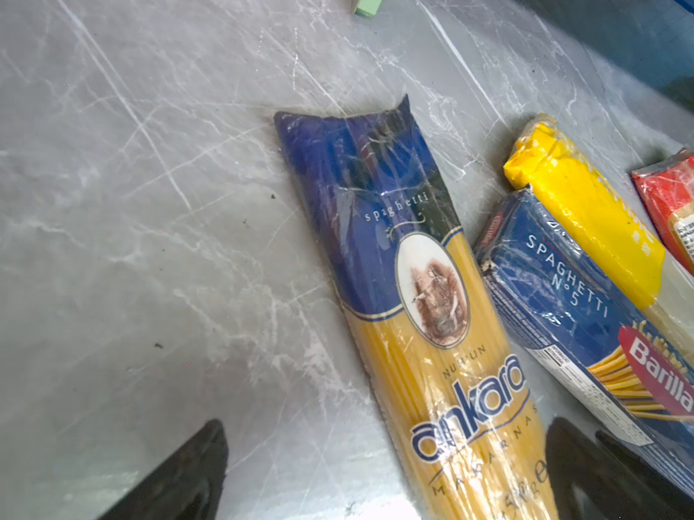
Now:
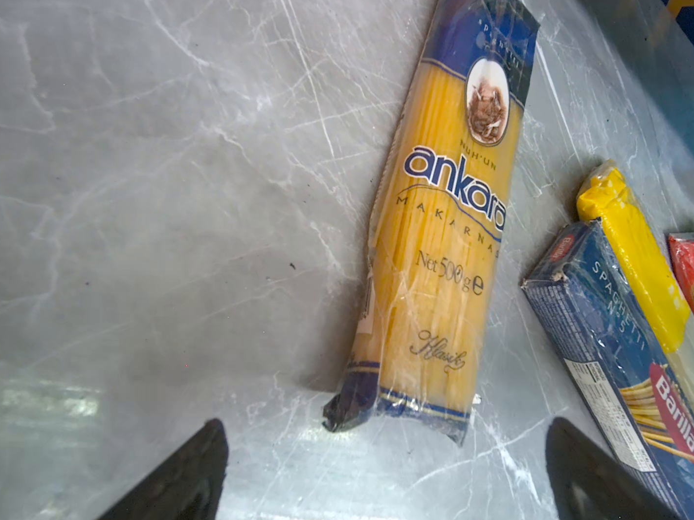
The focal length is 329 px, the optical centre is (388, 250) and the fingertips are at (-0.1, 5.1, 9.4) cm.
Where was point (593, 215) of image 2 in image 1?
[523, 182]
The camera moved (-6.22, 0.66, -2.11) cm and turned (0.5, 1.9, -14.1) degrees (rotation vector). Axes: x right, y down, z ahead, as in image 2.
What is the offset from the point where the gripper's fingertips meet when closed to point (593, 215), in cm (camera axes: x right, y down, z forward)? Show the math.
Match in image 1: (523, 182)
Lens distortion: small
Without the rotation = (523, 182) rotated by (-0.5, -1.9, 14.1) degrees = (522, 219)
Disparity in x = 522 - 593 = -71 px
Pixels from centre = 522 - 388 = 134 px
Depth = (focal length * move right - pixels from centre * move ahead) / disparity = (329 * (-6.22) - 134 * (-2.11)) / (-71) = (-2046.38 - (-282.74)) / (-71) = -1763.64 / (-71) = 24.8 cm
Right of the camera = (x - centre x) * depth / focal length = (593 - 388) * 24.8 / 329 = 15.5 cm
Down from the camera = (y - centre y) * depth / focal length = (215 - 250) * 24.8 / 329 = -2.6 cm
Offset = (right, down, depth) - fingertips = (15.5, -2.6, 24.8) - (-0.1, 5.1, 9.4) = (15.6, -7.7, 15.4) cm
Between the fingers? no
